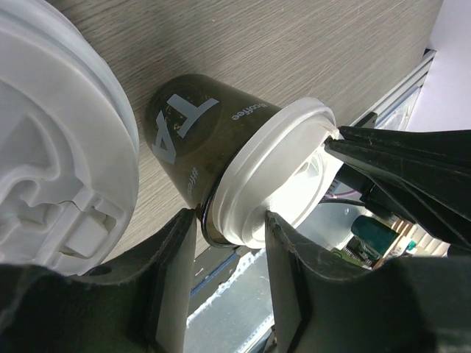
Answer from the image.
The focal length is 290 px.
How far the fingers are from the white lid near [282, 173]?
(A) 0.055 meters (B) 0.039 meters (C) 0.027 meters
B
